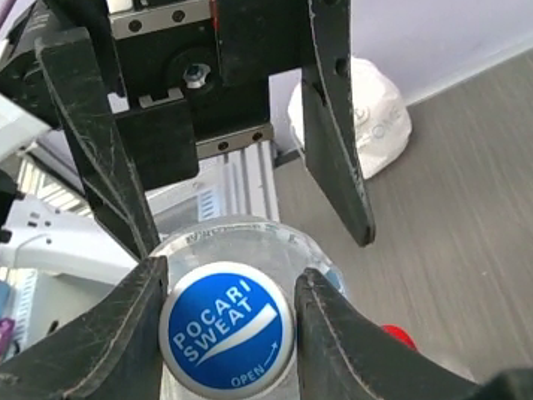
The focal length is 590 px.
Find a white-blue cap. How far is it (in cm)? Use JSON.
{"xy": [226, 314], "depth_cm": 12.8}
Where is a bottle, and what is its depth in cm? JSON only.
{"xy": [221, 250], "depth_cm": 15.5}
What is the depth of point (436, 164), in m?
0.704
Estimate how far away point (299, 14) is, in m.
0.271
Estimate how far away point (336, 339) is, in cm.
9.1
